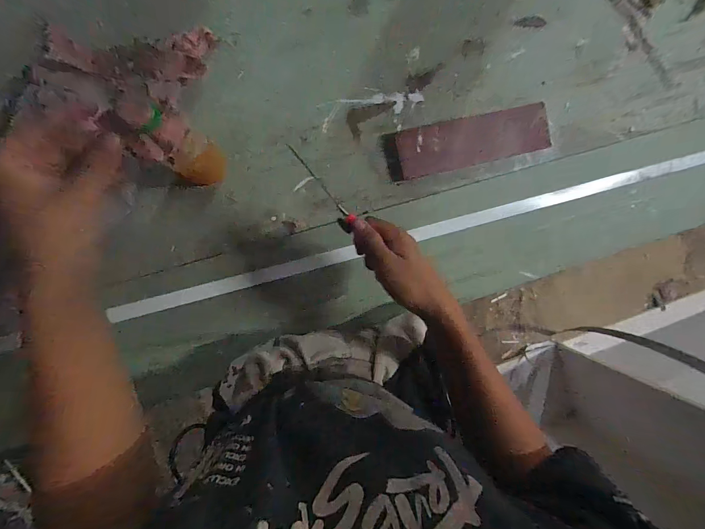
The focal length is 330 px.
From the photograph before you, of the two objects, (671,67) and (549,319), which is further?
(549,319)

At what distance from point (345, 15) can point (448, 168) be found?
276 millimetres

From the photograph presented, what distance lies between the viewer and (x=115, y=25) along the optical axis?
451 millimetres

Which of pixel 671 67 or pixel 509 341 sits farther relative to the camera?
pixel 509 341

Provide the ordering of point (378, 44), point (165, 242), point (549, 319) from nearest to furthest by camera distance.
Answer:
point (165, 242) < point (378, 44) < point (549, 319)

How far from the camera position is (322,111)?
0.484 m

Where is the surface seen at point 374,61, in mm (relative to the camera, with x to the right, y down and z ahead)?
(33, -308, 495)

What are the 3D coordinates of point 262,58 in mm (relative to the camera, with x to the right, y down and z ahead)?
(-129, -297, 471)

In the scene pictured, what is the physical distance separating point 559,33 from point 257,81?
1.590 feet

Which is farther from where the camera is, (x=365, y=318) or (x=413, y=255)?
(x=365, y=318)

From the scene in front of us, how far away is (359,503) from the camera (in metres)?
0.202

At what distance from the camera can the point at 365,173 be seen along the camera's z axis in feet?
1.638

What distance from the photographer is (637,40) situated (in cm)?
54.7

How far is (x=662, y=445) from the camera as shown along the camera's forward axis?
3.262 ft

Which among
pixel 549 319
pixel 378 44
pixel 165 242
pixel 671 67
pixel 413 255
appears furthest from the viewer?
pixel 549 319

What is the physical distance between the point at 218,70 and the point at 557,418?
1.773 meters

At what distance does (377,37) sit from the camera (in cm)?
49.4

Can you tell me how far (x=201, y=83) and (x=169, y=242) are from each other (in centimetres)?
22.0

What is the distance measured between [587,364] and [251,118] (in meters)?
1.522

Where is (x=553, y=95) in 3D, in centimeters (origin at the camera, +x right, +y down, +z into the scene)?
(33.6, -28.3, 54.5)

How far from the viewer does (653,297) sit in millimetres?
1586

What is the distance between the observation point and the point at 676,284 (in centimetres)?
167.2

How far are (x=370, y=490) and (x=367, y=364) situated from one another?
176 millimetres
